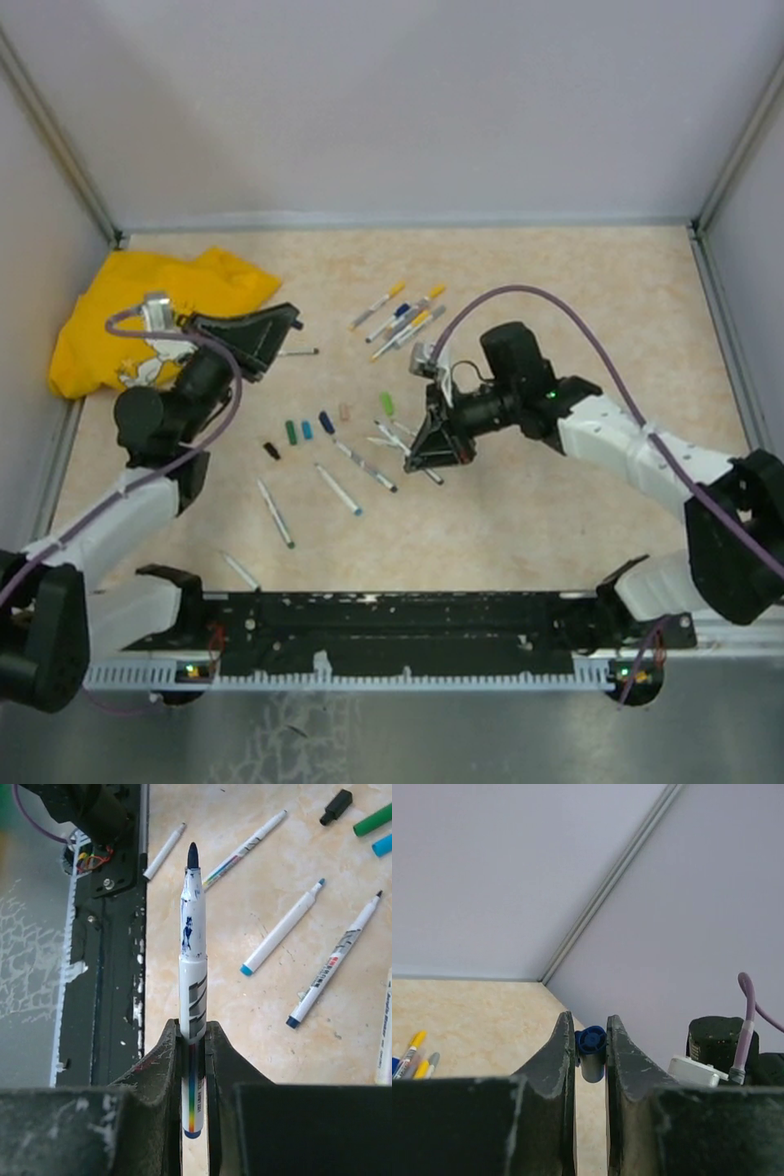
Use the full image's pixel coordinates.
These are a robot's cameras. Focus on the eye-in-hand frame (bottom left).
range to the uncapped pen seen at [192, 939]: 10 cm
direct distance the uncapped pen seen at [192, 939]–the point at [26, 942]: 45 cm
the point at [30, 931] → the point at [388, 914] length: 46 cm
